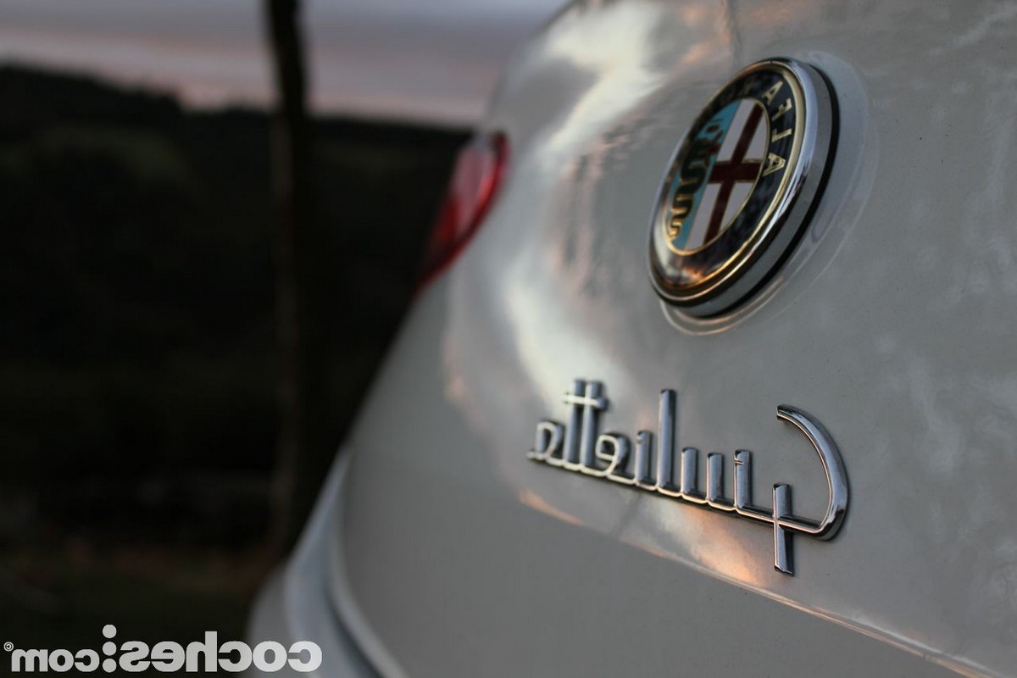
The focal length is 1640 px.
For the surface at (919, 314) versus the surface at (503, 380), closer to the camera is the surface at (919, 314).
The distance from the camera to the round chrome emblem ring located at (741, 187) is 45.0 cm.
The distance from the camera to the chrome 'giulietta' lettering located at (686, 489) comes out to 44.7 cm.
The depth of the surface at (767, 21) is 48.5 cm.
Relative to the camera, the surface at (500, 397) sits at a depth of 54.3 cm.
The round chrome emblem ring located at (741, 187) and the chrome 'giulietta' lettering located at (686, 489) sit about 8.4 cm from each other.
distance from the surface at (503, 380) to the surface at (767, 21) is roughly 14.6 cm
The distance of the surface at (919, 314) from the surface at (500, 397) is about 17.7 cm.
